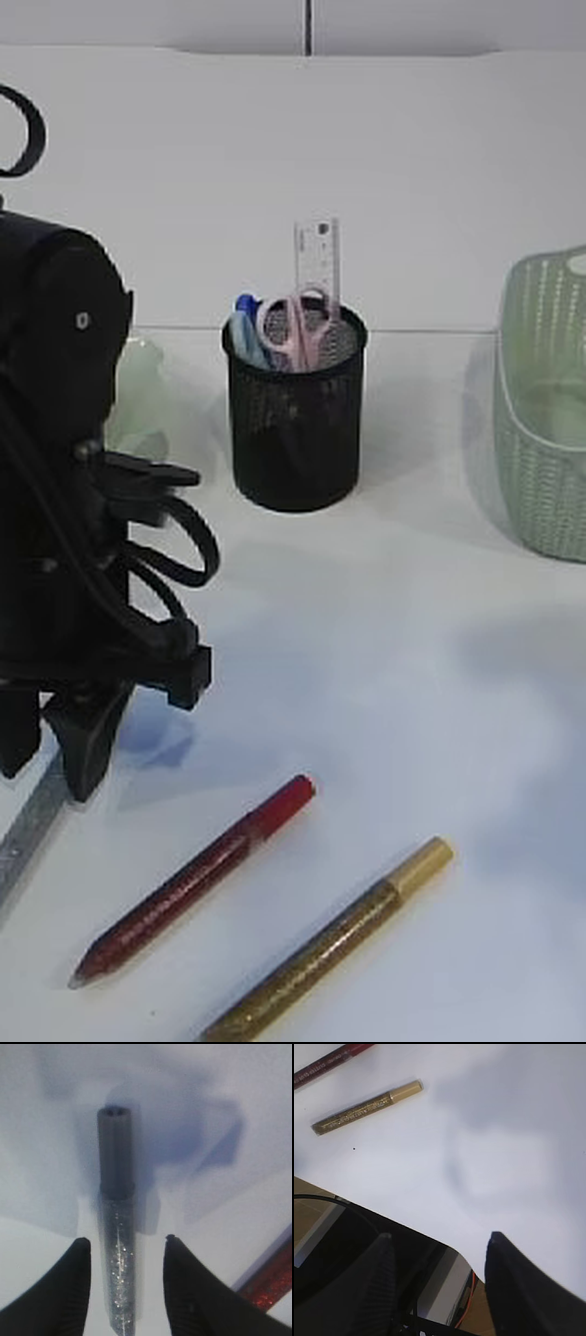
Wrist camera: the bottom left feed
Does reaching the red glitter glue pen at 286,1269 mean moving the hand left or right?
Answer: right
